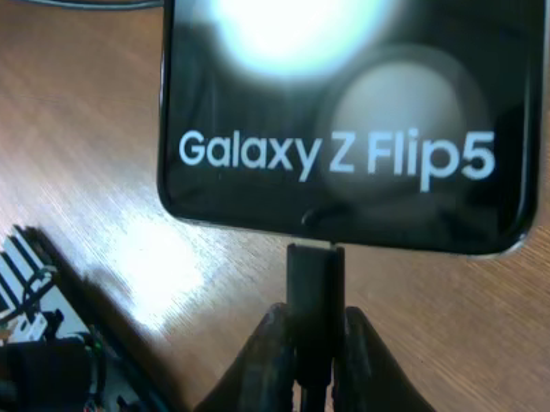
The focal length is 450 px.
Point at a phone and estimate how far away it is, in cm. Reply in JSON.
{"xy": [356, 34], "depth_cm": 7.1}
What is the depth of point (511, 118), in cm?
6.2
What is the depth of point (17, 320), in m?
0.42
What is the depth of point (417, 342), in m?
0.28
